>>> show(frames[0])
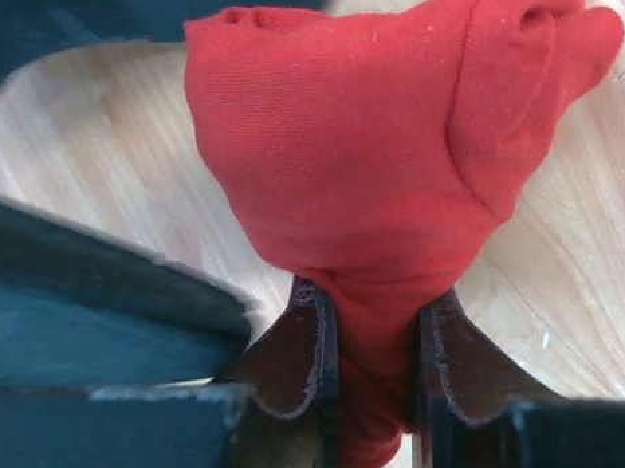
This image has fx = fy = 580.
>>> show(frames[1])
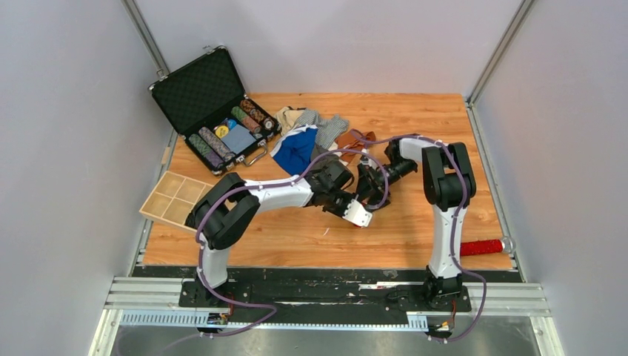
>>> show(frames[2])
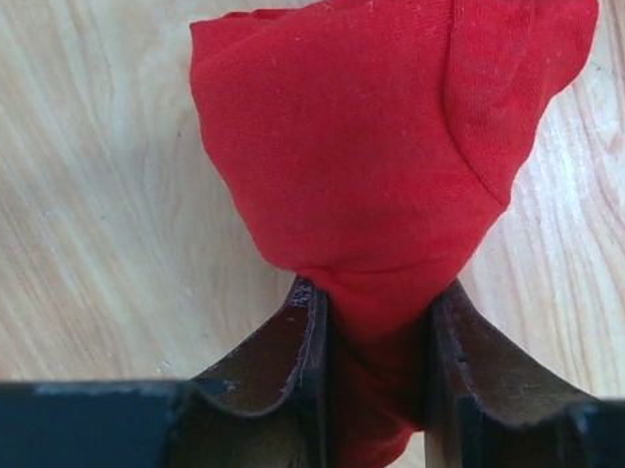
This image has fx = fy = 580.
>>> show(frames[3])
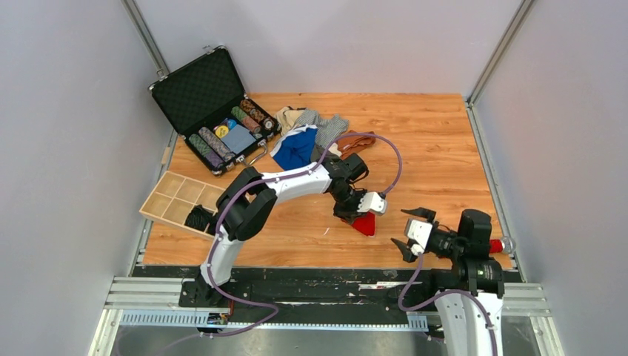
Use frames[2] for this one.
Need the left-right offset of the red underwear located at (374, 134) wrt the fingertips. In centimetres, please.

left: 0.1 centimeters

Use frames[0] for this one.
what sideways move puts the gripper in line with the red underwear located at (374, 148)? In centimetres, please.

left: 0.1 centimeters

